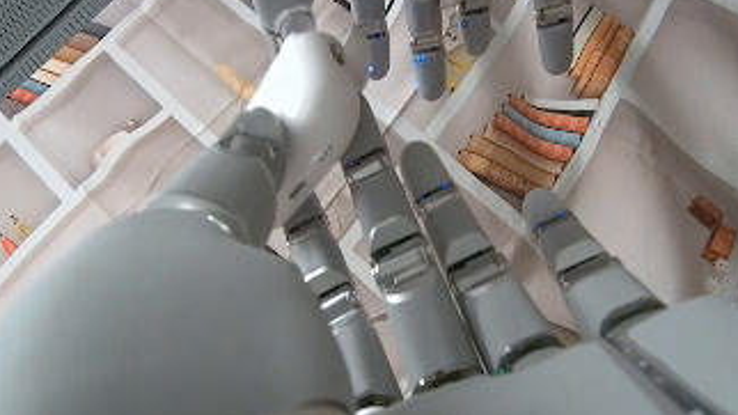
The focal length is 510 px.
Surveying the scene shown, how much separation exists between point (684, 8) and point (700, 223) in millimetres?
257

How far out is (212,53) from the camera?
0.704m

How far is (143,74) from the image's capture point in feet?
2.305

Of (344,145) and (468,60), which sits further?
(468,60)

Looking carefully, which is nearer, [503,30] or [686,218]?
[686,218]

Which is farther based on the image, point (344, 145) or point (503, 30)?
point (503, 30)

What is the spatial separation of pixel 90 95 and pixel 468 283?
28.08 inches

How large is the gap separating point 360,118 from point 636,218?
19.54 inches

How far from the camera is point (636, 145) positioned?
22.64 inches

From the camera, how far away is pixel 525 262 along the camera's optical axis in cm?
55.9

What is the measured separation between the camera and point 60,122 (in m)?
0.692

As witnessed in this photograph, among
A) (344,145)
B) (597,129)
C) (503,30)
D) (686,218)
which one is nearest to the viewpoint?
(344,145)

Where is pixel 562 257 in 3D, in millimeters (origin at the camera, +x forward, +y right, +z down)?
(139, 53, 13)

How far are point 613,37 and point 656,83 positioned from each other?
0.246ft

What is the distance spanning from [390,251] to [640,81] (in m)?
0.584

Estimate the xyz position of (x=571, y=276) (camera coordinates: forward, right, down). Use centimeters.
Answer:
(12.9, 5.2, 1.6)

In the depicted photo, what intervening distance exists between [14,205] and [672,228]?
78.3cm

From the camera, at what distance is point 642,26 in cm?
64.0

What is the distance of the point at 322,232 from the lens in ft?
0.499

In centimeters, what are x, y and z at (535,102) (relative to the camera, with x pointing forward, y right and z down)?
(62.7, 20.1, -11.5)

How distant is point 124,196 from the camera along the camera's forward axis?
64.2 cm

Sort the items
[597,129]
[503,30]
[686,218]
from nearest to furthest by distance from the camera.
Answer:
[686,218] → [597,129] → [503,30]

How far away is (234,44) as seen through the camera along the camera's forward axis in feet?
2.314
